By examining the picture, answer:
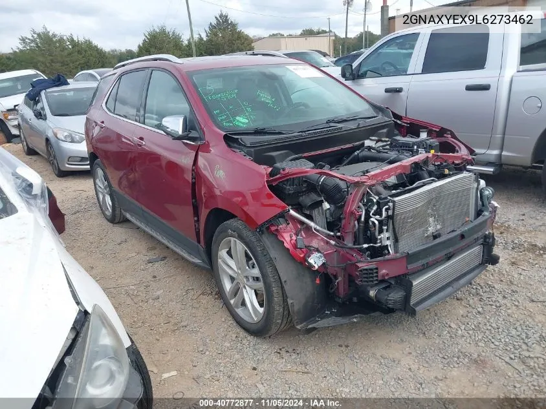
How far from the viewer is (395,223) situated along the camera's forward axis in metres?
2.53

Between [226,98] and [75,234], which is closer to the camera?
[226,98]

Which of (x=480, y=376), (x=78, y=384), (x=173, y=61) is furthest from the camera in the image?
(x=173, y=61)

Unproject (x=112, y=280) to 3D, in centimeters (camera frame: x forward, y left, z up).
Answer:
(406, 149, -71)

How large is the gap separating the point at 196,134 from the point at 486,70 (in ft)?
11.8

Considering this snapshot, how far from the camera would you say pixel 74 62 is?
3901 centimetres

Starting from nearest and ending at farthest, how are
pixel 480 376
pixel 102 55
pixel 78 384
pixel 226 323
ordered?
pixel 78 384, pixel 480 376, pixel 226 323, pixel 102 55

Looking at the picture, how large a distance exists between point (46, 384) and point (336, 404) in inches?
60.7

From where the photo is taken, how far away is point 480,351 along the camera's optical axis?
9.02 ft

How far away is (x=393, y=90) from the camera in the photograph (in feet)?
18.8

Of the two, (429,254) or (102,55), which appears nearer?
(429,254)

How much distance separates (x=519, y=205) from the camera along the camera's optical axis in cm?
494

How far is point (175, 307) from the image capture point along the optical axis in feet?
11.6

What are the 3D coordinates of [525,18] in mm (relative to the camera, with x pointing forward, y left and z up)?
(4947, -2868, 2115)

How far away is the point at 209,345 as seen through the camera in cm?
303

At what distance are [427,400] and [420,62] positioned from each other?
14.4 ft

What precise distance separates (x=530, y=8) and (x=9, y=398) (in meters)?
6.29

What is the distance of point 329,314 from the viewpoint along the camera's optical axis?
2.66 m

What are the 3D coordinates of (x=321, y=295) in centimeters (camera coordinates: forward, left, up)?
(266, -29, -56)

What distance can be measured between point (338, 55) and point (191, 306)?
58026 millimetres

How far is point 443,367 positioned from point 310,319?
0.86 meters

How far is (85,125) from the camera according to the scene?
5373 millimetres

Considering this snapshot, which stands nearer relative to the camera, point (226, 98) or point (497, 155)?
point (226, 98)
